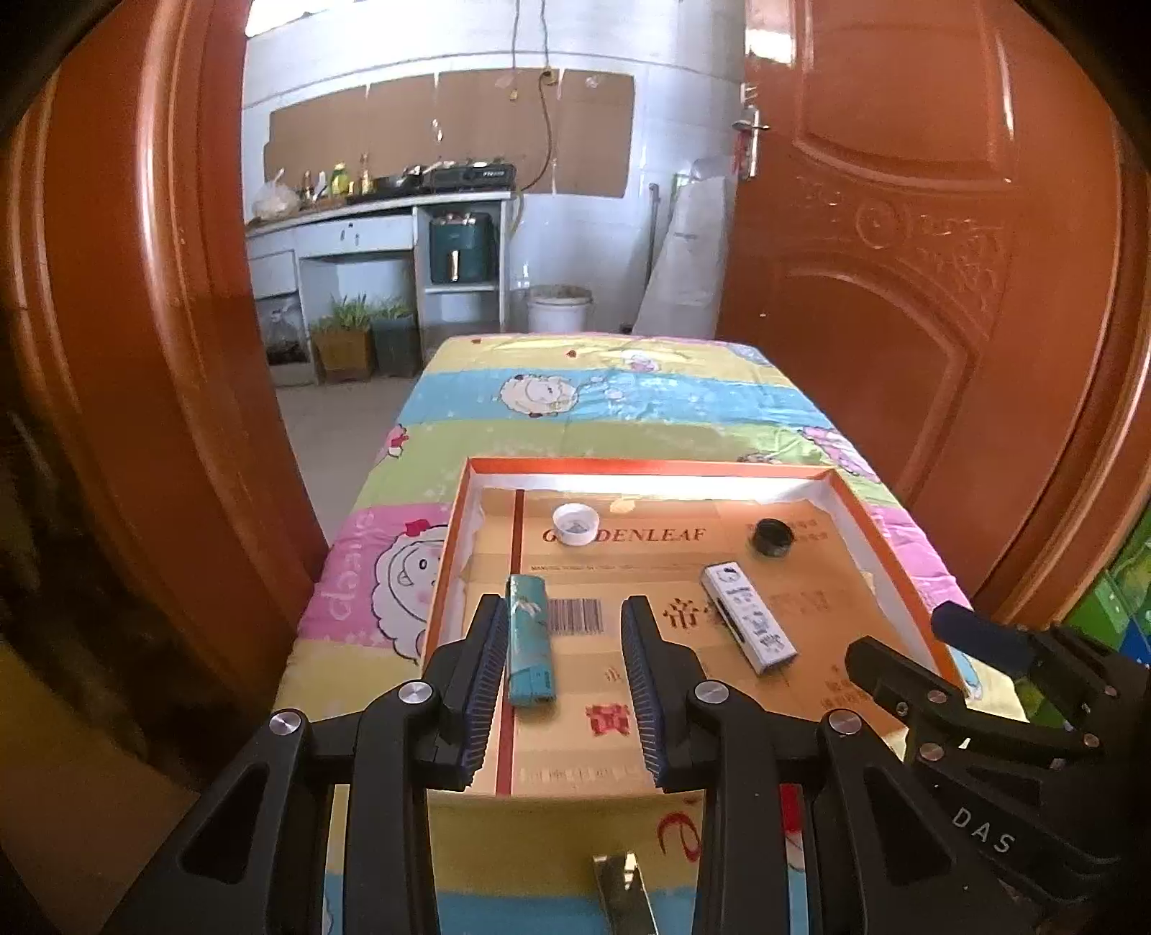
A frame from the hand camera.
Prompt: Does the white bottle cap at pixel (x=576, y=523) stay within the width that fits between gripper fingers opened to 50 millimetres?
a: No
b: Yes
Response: b

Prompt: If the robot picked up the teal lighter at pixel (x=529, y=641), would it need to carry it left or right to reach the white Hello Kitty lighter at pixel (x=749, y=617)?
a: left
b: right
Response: b

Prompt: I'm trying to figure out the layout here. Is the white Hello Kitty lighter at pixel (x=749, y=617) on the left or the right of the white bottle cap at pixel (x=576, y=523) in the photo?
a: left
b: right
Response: b

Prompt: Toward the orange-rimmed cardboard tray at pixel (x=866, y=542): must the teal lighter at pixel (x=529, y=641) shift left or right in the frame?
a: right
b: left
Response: a

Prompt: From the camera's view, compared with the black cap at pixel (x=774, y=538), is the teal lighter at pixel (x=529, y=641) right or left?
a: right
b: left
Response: b

